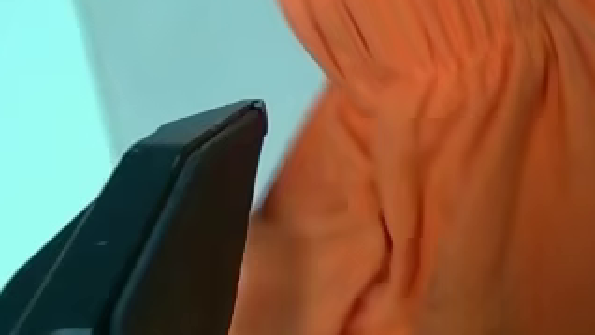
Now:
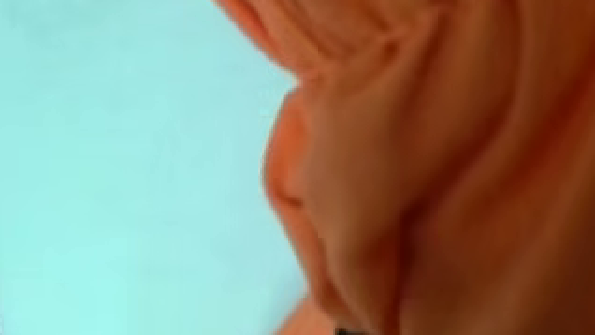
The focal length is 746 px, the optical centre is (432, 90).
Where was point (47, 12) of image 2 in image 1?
[158, 80]
